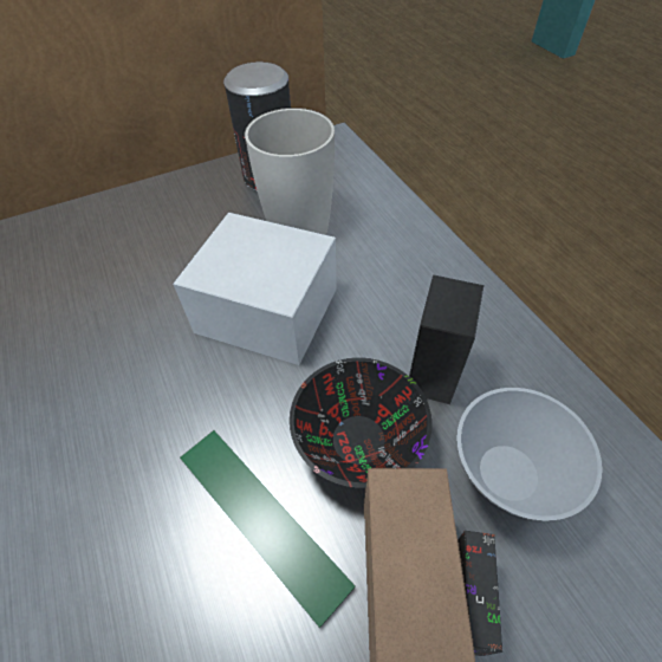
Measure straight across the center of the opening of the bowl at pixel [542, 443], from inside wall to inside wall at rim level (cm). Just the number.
9
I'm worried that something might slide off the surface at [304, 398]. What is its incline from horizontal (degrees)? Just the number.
60
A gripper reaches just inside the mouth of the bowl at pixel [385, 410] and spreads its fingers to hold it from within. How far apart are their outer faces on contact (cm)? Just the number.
9
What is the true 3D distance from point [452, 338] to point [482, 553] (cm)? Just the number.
13
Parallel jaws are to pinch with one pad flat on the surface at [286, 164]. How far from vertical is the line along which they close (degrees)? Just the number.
89
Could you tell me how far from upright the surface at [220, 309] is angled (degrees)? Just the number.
0
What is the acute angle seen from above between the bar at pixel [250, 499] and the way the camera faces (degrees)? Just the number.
43
